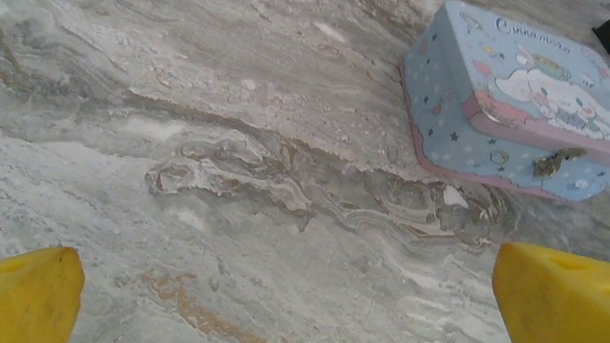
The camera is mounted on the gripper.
How far ahead along the tool axis is the cartoon tin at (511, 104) from the TCP?
(A) 0.284 metres (B) 0.190 metres (C) 0.423 metres
B
How far does the cartoon tin sit to either side of the jaws?
(A) 0.156 metres to the right (B) 0.156 metres to the left
A
